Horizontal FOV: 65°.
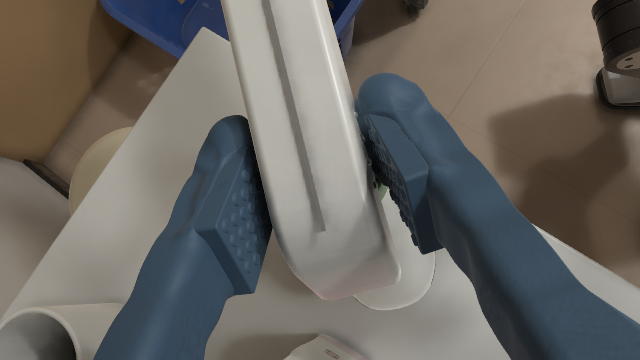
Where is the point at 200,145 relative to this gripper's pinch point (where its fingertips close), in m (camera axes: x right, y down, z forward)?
(-0.105, -0.021, 0.311)

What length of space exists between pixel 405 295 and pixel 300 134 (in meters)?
0.159

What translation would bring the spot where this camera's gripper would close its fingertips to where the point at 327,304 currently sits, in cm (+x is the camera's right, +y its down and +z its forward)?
(0.6, 10.8, 26.3)

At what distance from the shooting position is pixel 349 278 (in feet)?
0.410

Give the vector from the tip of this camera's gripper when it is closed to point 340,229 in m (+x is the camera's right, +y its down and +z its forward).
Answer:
(0.005, 0.020, -0.026)

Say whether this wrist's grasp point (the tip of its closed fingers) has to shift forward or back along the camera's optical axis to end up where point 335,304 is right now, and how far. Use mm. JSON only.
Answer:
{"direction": "forward", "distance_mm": 262}

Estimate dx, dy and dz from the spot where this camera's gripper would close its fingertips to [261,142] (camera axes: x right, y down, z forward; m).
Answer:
(-0.013, 0.001, -0.021)

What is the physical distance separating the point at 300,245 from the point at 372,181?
0.90 inches

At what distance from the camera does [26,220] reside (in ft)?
3.338

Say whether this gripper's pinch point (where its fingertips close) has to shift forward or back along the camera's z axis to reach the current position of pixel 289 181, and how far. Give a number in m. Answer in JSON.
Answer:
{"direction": "back", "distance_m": 0.024}

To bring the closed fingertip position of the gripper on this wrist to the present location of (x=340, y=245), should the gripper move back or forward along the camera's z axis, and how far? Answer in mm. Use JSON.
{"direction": "back", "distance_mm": 24}

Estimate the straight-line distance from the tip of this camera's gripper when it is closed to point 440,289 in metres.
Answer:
0.280

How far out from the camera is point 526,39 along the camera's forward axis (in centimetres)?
120.6

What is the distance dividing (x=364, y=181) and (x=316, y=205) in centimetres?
1.2

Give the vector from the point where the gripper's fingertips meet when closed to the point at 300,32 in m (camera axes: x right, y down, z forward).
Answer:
(-0.004, -0.024, -0.020)

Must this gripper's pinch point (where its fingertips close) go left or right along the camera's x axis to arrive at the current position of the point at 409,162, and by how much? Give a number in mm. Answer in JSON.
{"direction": "right", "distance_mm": 18}

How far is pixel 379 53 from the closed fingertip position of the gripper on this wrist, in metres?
1.192

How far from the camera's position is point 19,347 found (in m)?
0.373

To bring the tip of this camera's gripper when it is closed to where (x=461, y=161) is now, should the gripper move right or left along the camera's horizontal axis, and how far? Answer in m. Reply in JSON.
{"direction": "right", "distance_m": 0.027}

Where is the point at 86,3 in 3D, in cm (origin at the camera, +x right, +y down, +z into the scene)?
(-58.1, -43.9, 125.8)
